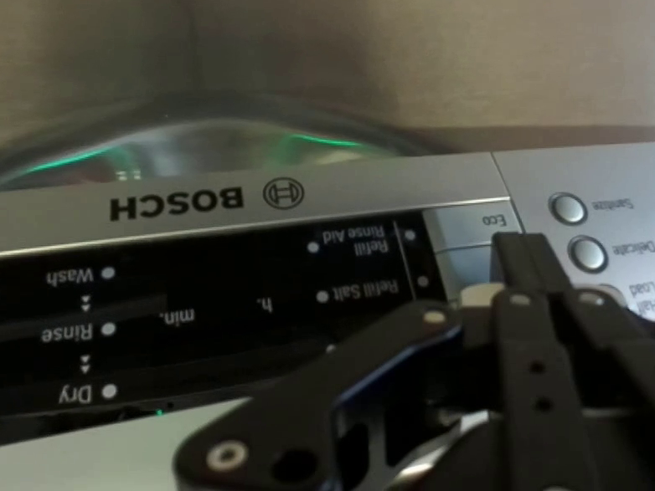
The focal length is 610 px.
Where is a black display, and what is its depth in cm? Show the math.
Pixel: (142, 329)
Opposite edges: (162, 240), (194, 405)
Size in the image = √((194 − 162)² + (405 − 240)²) = 168 px
Actual size ≈ 4.4 cm
Depth = focal length × actual size ÷ size in the image = 610 × 4.4 ÷ 168 = 16.0 cm
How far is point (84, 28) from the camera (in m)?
0.23
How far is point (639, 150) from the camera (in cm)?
22.3
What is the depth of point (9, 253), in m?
0.15
